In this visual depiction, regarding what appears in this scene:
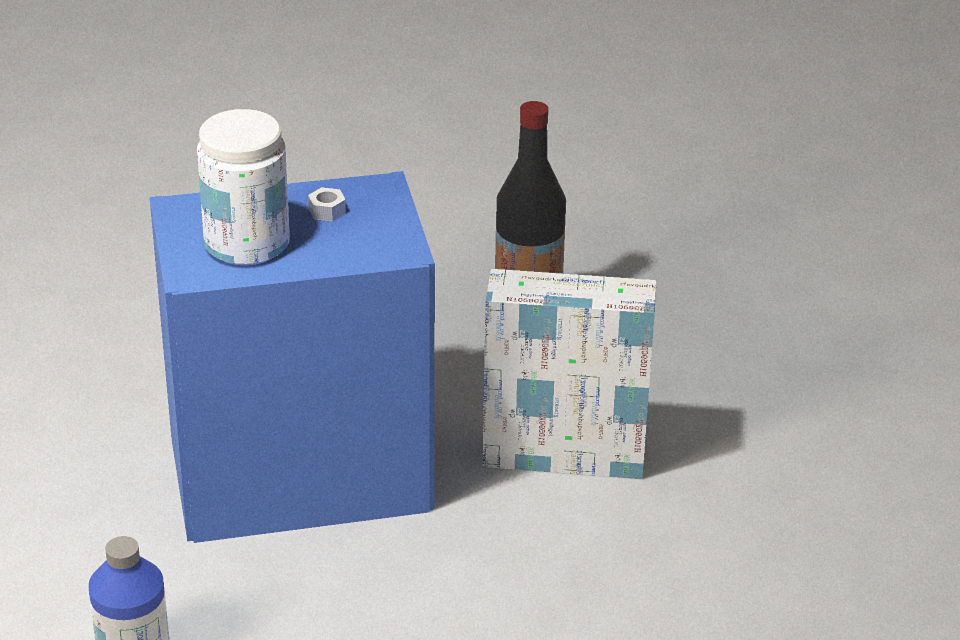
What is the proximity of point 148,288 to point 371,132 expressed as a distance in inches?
17.00

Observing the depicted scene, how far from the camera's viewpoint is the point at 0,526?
2213 millimetres

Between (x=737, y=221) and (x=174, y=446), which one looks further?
(x=737, y=221)

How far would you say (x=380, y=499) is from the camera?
2.214 m

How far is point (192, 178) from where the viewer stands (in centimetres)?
274.4

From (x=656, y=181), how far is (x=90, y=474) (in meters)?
0.856

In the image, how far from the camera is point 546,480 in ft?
7.485

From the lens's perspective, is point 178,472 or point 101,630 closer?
point 101,630

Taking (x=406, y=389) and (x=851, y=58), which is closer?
(x=406, y=389)

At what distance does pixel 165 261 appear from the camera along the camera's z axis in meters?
2.057

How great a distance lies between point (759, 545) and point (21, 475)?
767 mm

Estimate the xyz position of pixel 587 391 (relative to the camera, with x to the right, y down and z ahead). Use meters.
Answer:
(0.109, 0.073, 2.223)

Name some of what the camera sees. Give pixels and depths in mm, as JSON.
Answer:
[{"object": "nut", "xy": [327, 204], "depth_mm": 2110}, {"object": "box", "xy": [567, 372], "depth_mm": 2212}]

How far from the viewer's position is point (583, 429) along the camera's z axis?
7.391ft

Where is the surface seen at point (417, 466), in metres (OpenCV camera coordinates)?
(-0.063, 0.148, 2.199)

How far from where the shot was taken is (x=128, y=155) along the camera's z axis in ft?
9.140

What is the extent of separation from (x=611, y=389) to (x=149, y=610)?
0.528 m

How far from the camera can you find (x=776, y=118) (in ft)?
9.452
